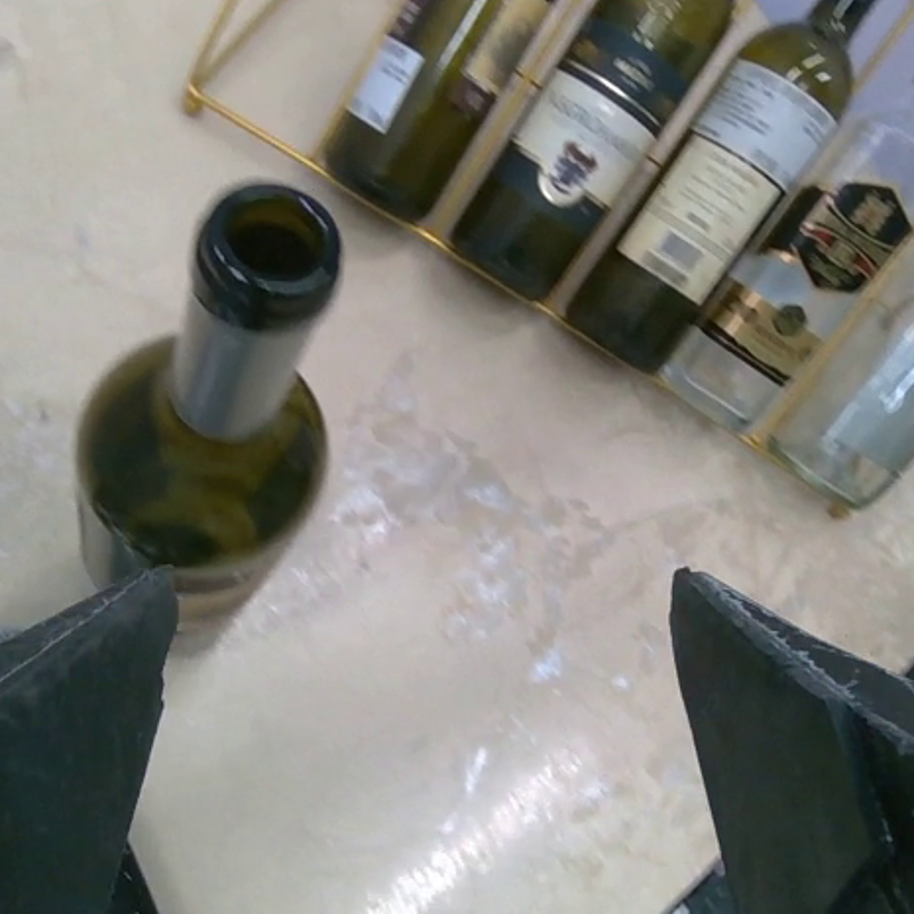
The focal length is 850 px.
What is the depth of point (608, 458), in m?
0.538
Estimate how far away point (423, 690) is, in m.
0.437
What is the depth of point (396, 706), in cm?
42.8
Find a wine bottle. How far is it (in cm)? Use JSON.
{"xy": [211, 415], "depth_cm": 20.2}
